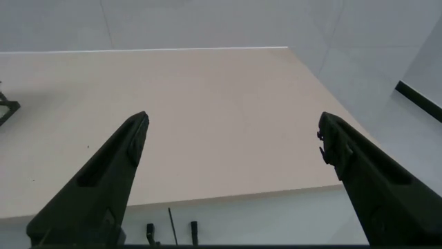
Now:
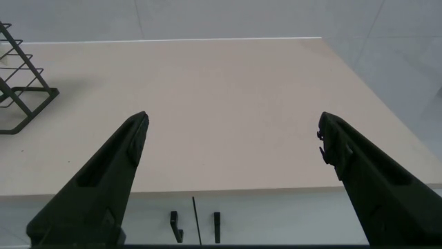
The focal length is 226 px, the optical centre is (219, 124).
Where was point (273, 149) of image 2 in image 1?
[246, 156]
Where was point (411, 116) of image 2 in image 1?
[370, 118]
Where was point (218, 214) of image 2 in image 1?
[195, 223]
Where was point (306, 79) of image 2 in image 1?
[275, 88]
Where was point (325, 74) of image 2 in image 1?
[292, 82]
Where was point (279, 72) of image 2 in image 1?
[249, 82]
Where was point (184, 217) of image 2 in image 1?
[161, 229]
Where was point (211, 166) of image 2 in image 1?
[187, 175]
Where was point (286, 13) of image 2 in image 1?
[255, 25]
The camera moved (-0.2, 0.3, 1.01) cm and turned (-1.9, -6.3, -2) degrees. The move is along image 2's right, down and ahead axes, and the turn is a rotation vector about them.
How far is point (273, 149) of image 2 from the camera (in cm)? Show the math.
Same point in image 1: (246, 156)
Lens distortion: small
With the camera's turn undone = (246, 156) rotated by (1.9, 6.3, 2) degrees = (270, 150)
Parallax in x = 270 - 273 = -3 px, too small to triangulate
Depth by eye ≈ 38.0 cm
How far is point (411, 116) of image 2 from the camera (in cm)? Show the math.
Same point in image 1: (370, 118)
Lens distortion: small
With the camera's turn undone = (370, 118) rotated by (1.9, 6.3, 2) degrees = (409, 116)
Parallax in x = 409 - 411 = -2 px, too small to triangulate
Depth by eye ≈ 110.3 cm
